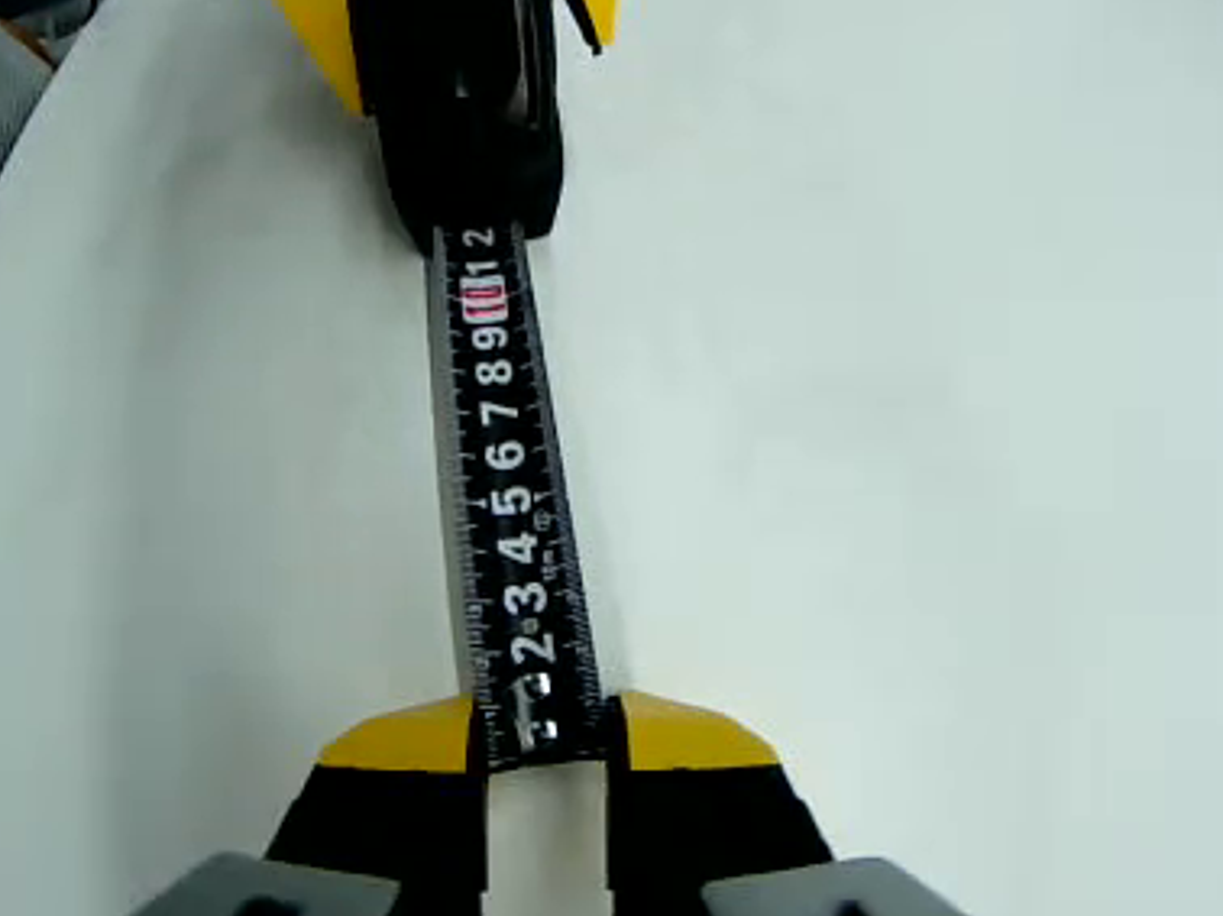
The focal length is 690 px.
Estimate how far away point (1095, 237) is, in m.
0.181
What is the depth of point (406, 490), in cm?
14.7
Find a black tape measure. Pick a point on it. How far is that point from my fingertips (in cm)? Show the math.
Where the fingertips would meet: at (574, 693), depth: about 12.5 cm
Black tape measure: at (503, 483), depth: about 13.6 cm
Forward = object depth - fingertip depth = 13.6 - 12.5 = 1.1 cm
Right of the fingertips: about -1.4 cm
Down from the fingertips: about -4.1 cm
Total distance = sqrt(forward^2 + right^2 + down^2) = sqrt(1.1^2 + (-1.4)^2 + (-4.1)^2) = 4.5 cm
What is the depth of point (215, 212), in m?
0.191
